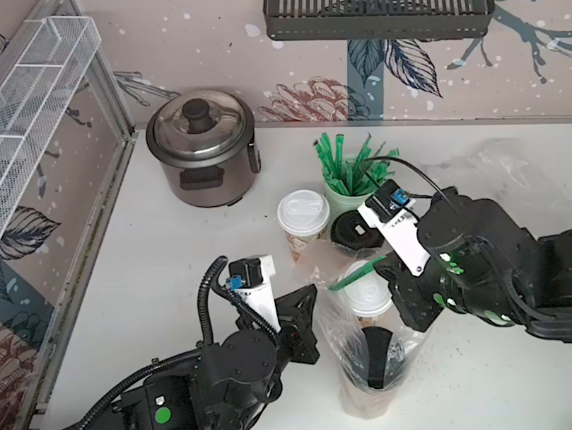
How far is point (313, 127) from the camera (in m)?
1.289
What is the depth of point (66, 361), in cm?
89.1
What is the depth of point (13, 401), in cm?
87.2
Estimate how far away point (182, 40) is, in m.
1.105
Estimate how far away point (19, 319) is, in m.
0.893
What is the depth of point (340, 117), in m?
1.278
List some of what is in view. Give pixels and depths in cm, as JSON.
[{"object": "black hanging wire basket", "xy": [305, 1], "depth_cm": 96.1}, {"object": "silver rice cooker", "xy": [206, 152], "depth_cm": 94.5}]
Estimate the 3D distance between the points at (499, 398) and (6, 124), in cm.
89.6
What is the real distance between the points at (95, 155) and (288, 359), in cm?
81.4
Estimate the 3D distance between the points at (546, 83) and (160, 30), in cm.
87.3
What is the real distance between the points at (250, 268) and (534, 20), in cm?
82.5
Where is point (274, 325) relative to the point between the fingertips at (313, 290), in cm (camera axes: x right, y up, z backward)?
-4.2, -2.2, 8.7
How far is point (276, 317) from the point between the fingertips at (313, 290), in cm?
10.7
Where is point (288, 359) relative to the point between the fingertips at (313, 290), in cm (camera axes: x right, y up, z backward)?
-2.4, -6.0, 9.5
